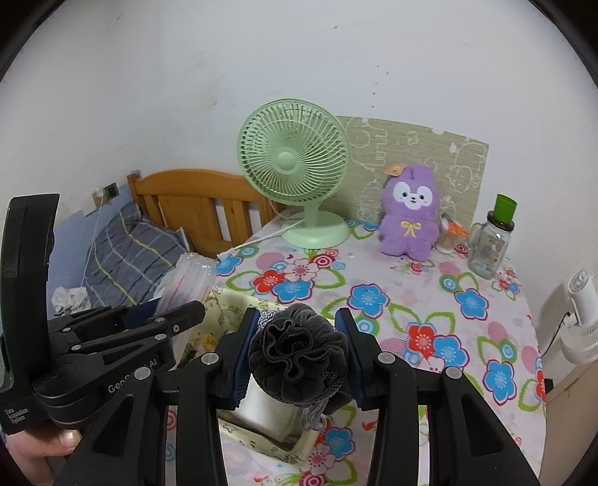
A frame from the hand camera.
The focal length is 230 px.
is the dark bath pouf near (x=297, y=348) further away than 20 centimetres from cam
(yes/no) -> No.
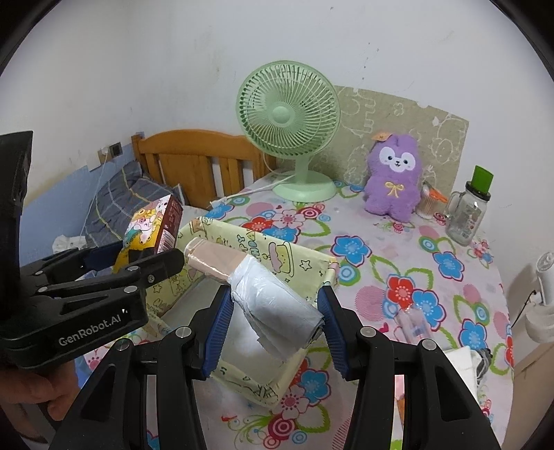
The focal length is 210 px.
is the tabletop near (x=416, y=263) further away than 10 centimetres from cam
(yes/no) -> Yes.
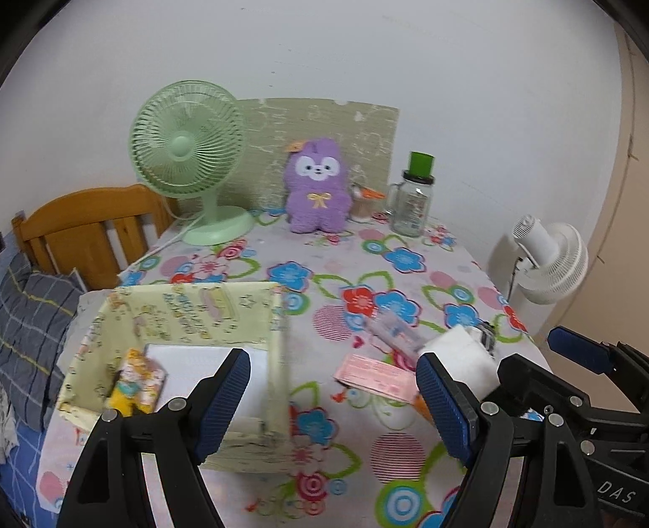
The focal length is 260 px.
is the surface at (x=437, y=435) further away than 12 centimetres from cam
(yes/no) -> Yes.
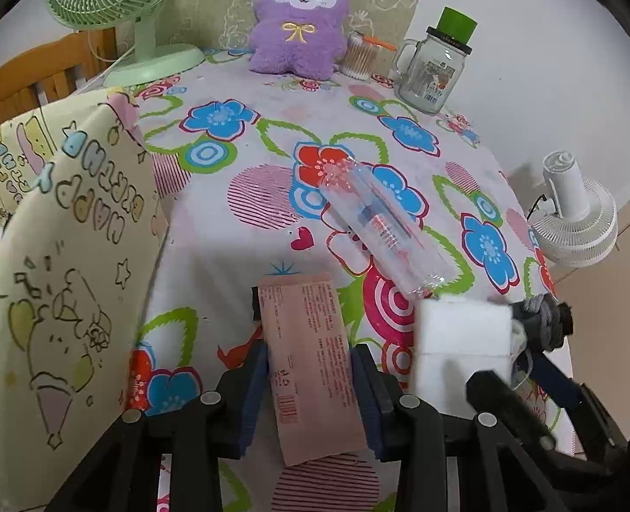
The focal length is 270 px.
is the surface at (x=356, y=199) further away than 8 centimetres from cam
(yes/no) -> Yes.
